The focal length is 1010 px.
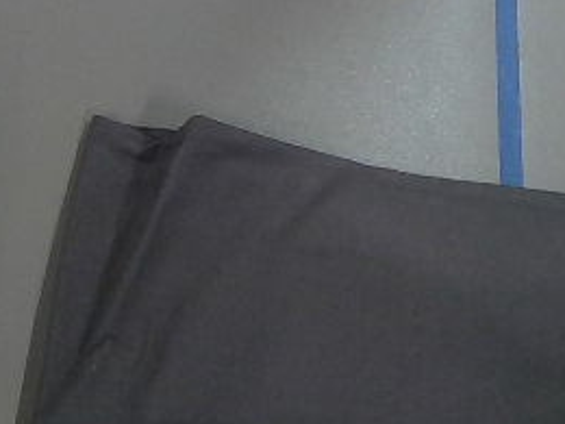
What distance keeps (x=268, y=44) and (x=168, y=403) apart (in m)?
0.141

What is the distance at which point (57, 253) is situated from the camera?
0.339 m

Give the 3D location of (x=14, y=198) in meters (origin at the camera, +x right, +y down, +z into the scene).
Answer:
(-0.091, -0.004, 0.340)

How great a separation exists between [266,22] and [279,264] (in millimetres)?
97

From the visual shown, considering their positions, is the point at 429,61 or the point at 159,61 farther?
the point at 429,61

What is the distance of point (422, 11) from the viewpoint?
413 mm

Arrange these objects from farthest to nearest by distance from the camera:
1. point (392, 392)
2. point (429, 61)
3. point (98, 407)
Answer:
point (429, 61), point (392, 392), point (98, 407)

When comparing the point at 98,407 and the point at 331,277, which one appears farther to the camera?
the point at 331,277

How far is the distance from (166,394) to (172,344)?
0.016 meters

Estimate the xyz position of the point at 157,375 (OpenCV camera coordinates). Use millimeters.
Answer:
(-41, 54, 336)

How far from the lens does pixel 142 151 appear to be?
0.357 m

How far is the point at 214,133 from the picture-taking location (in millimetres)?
366

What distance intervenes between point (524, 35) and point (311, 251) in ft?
0.456

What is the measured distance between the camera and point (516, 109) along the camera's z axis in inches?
16.25

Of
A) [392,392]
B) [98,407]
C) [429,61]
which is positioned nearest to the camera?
[98,407]

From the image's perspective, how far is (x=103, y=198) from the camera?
0.348 meters

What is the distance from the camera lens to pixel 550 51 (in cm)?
42.6

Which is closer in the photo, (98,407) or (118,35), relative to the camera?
(98,407)

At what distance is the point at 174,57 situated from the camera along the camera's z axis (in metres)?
0.374

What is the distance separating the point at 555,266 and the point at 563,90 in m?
0.077

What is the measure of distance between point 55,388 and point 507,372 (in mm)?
162

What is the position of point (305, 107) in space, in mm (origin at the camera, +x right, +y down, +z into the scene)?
(9, -40, 384)

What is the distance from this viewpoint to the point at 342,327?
0.361 m
